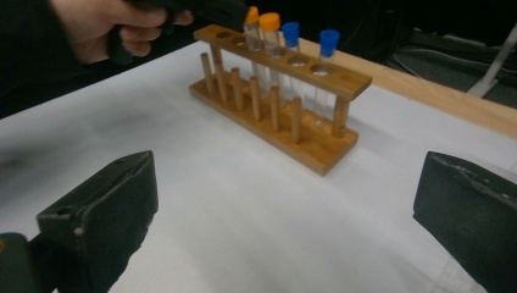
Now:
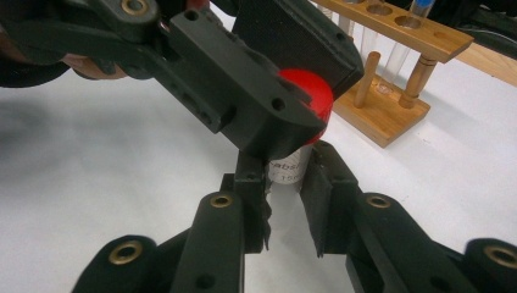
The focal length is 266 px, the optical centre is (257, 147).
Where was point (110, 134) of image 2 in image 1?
hidden
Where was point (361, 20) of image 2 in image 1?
[286, 71]
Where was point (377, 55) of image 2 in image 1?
[299, 100]
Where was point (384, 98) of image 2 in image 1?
[319, 131]
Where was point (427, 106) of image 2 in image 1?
[355, 134]
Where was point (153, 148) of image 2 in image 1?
hidden
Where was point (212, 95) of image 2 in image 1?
moved
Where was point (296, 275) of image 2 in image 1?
out of view
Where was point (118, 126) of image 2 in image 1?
hidden
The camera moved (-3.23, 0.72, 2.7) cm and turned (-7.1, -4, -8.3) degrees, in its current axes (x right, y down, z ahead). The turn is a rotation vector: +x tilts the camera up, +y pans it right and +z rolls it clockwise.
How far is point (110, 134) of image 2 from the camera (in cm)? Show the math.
Match in image 1: hidden, so can't triangulate
Depth by eye ≈ 26.2 cm
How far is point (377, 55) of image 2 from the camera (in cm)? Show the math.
Match in image 1: (299, 100)
Lens distortion: small
Corrected for the turn = (299, 100) rotated by (7.1, 4, 8.3) degrees = (329, 73)
Parallax in x = 329 − 377 = -48 px
Pixels from centre = 329 − 257 = 72 px
Depth = (focal length × move right − pixels from centre × move ahead) ÷ parallax = (266 × (-3.23) − 72 × 2.7) ÷ (-48) = (-859.18 − 194.4) ÷ (-48) = -1053.58 ÷ (-48) = 21.9 cm
